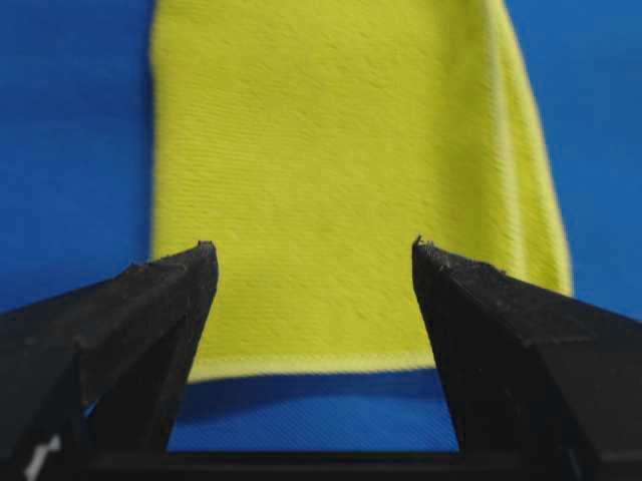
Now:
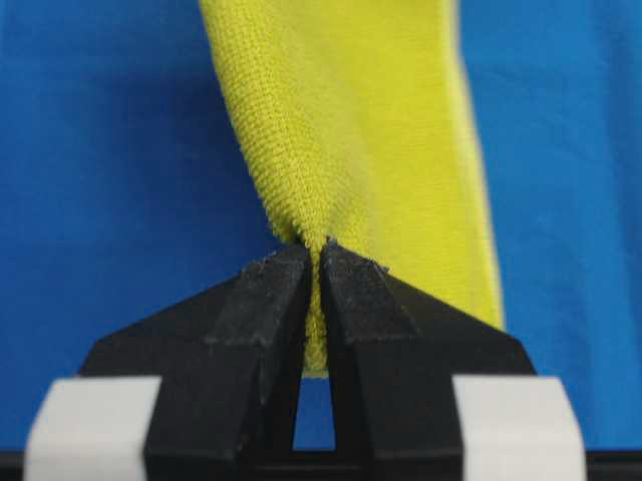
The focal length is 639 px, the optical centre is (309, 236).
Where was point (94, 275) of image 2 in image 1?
out of view
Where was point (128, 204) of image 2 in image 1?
out of view
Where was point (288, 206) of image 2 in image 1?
moved
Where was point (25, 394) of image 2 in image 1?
out of view
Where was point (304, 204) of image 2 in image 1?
moved
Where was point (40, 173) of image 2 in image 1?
out of view
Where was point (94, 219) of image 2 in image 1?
out of view
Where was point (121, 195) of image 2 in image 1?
out of view
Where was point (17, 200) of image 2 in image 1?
out of view
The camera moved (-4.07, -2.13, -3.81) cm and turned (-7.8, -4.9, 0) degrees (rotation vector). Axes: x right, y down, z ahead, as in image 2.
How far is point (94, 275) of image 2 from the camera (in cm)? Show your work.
Match in image 1: out of view, so can't triangulate
Depth by eye ≈ 26.1 cm
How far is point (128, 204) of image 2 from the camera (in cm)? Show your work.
Match in image 1: out of view, so can't triangulate
Depth by eye ≈ 26.5 cm
